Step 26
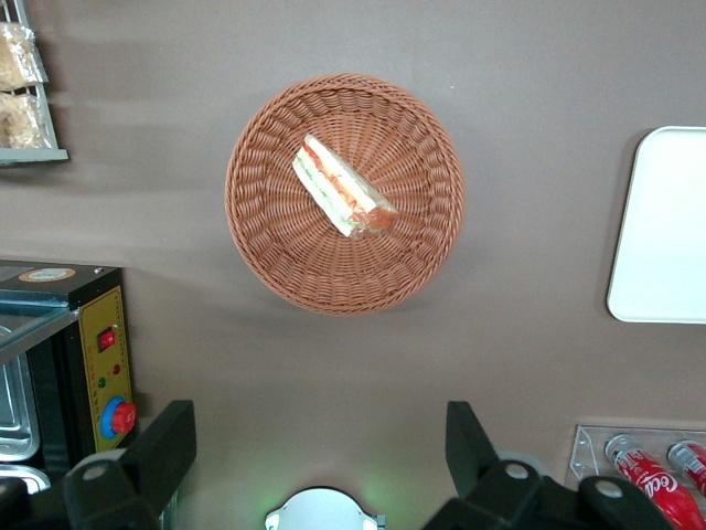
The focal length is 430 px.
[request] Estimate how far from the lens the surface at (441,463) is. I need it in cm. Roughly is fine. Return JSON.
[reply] {"result_cm": 69}
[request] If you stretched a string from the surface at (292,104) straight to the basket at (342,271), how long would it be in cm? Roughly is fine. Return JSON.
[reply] {"result_cm": 22}
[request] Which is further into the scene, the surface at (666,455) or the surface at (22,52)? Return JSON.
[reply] {"result": "surface at (666,455)"}
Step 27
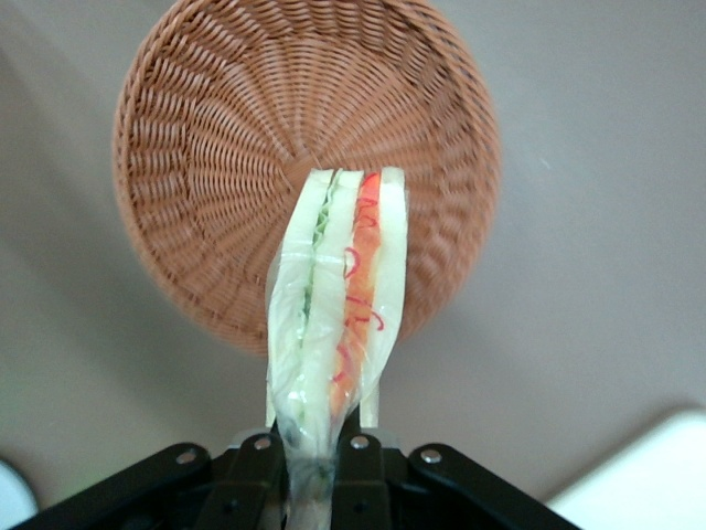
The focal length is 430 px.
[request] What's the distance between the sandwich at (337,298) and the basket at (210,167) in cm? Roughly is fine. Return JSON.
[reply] {"result_cm": 26}
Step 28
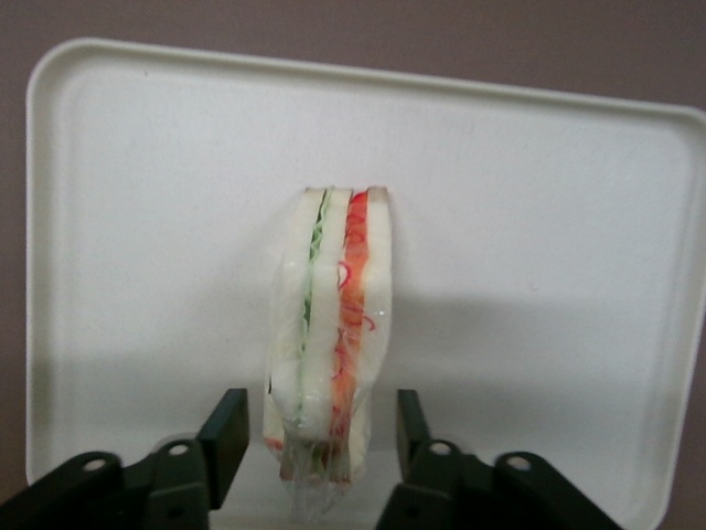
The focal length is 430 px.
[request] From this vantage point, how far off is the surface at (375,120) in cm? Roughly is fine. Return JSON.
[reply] {"result_cm": 24}
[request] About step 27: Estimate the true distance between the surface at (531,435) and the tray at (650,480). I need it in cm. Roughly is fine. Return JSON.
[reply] {"result_cm": 11}
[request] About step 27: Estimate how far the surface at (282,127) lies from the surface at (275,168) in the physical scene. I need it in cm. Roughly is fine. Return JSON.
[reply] {"result_cm": 3}
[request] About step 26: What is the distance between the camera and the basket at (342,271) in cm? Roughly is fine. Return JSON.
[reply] {"result_cm": 59}
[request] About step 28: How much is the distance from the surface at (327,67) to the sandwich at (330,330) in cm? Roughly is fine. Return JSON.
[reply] {"result_cm": 15}
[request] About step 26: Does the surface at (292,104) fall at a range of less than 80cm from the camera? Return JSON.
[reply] {"result": true}
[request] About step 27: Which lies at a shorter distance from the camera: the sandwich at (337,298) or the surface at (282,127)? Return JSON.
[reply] {"result": "sandwich at (337,298)"}
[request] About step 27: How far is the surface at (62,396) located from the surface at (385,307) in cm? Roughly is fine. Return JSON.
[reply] {"result_cm": 45}
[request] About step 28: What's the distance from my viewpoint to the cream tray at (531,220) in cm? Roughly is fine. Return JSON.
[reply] {"result_cm": 25}
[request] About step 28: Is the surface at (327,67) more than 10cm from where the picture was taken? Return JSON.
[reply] {"result": true}
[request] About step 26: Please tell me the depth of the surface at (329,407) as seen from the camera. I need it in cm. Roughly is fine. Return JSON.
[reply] {"result_cm": 66}
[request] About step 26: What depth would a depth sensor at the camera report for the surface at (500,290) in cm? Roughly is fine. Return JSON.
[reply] {"result_cm": 61}
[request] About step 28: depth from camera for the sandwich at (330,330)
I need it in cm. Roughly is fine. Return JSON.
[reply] {"result_cm": 16}
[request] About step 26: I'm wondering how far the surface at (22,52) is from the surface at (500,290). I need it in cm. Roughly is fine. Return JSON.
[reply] {"result_cm": 67}
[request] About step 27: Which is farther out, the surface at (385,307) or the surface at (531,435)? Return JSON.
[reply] {"result": "surface at (531,435)"}
